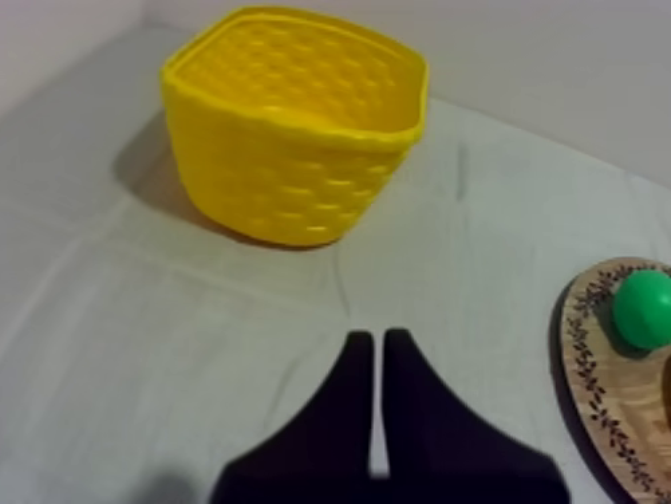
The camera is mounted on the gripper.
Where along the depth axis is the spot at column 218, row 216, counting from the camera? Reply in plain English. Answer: 37.9 centimetres or so.
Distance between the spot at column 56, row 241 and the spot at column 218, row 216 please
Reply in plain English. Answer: I'd say 12.9 centimetres.
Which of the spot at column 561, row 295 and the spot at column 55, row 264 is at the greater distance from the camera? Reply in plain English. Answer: My answer is the spot at column 561, row 295.
